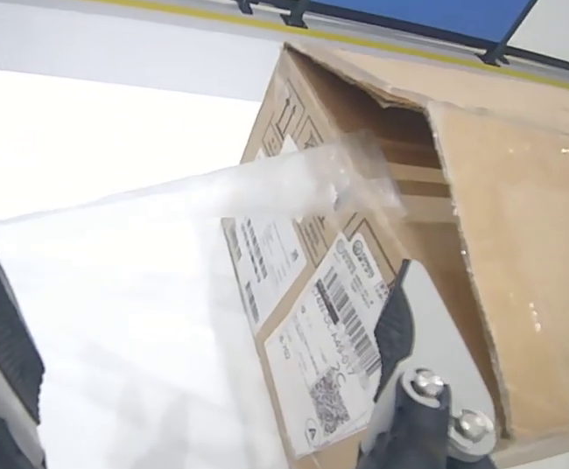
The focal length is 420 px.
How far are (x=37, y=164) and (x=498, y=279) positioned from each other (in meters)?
0.355

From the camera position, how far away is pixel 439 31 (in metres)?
2.921

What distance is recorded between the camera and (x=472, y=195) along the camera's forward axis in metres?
0.164

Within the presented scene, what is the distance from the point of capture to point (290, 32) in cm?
244.1

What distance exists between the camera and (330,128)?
0.698 ft

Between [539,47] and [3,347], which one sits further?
[539,47]

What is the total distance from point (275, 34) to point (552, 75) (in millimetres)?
2196

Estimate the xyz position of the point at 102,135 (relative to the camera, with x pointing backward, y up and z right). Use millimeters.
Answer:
(-396, 101, -180)

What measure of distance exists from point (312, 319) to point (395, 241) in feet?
0.241

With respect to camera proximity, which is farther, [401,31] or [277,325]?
[401,31]

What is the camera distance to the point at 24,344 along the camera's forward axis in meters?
0.098

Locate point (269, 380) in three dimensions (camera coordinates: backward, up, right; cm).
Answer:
(-27.6, -9.6, -0.9)

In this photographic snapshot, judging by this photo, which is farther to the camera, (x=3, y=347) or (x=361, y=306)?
(x=361, y=306)

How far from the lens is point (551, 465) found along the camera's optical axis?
0.338m

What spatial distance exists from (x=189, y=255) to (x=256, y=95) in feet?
5.439

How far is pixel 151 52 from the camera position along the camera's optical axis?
182.3 centimetres

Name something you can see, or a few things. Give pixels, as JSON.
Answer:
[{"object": "clear plastic strip", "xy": [150, 203]}]

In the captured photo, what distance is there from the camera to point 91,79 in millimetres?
1537
